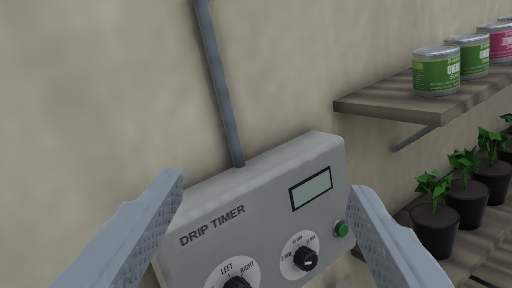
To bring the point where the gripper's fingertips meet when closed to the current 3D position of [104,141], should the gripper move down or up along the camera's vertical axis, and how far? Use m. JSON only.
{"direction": "up", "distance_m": 0.027}

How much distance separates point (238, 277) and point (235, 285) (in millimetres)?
14

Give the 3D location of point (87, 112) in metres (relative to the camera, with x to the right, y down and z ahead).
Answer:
(-0.177, -0.033, 0.354)

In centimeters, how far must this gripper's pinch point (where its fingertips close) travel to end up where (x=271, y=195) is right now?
26.5

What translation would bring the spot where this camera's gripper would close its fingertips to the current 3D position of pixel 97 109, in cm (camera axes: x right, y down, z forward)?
(-17.3, -6.0, 19.2)

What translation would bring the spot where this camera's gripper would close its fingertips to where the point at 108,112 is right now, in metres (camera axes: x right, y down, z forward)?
(-0.164, -0.058, 0.199)

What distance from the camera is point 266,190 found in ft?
1.38

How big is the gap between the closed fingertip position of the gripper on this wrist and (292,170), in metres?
0.28

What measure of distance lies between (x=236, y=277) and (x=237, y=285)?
16 millimetres

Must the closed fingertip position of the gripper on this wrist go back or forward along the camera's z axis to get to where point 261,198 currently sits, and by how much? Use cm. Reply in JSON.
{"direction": "forward", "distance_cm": 25.3}

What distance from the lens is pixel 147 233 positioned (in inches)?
4.43

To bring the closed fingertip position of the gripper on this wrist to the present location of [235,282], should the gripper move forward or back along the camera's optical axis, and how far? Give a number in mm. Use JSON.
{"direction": "forward", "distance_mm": 236}

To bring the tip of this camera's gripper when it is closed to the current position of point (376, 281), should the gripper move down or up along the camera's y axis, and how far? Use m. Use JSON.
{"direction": "down", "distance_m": 0.025}

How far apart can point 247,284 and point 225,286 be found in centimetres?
2.7

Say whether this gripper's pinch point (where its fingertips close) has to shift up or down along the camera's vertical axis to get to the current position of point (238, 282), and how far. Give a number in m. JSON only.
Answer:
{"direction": "down", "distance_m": 0.142}

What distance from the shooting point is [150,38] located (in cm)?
37.6

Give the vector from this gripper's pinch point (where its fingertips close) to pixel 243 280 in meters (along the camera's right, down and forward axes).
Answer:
(-0.020, 0.143, 0.245)

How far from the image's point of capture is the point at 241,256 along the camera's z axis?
417 millimetres

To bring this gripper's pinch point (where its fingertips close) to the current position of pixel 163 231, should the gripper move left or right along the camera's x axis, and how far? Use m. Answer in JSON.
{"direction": "left", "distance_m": 0.041}

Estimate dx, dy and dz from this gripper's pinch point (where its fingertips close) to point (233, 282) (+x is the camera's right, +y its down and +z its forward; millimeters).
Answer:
(-32, 142, 237)
